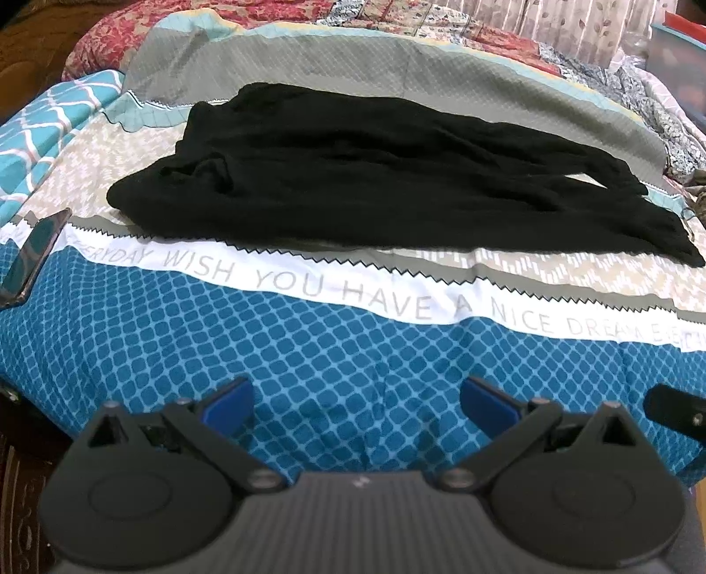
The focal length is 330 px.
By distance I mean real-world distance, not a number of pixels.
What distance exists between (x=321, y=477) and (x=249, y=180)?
25.7 cm

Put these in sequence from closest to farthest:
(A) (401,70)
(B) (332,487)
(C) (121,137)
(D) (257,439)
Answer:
(B) (332,487) < (D) (257,439) < (C) (121,137) < (A) (401,70)

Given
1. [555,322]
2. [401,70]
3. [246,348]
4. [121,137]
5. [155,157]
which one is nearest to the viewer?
[246,348]

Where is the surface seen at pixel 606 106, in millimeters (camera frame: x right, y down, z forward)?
(558, -456, 490)

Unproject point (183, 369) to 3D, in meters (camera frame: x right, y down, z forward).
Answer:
(-0.106, 0.038, 0.174)

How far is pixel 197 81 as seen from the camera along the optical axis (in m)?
0.490

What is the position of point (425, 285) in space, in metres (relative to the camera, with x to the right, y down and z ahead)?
(0.047, -0.015, 0.243)

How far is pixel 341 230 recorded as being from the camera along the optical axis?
247 mm

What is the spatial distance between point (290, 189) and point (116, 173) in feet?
0.928

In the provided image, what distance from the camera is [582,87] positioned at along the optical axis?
0.521 m

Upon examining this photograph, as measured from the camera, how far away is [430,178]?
316mm

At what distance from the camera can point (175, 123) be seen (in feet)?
1.411

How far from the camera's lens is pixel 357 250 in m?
0.251

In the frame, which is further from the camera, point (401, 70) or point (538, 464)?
point (401, 70)

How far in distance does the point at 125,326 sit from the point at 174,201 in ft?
0.370

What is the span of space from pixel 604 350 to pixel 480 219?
6.15 inches

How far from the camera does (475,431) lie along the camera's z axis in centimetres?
17.2

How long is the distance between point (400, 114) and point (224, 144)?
0.209m

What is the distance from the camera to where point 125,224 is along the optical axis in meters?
0.259

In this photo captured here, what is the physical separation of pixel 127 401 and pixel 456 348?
0.683ft

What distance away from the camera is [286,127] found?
1.094ft

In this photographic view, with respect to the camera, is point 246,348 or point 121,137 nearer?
point 246,348

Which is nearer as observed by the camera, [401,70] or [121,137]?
[121,137]
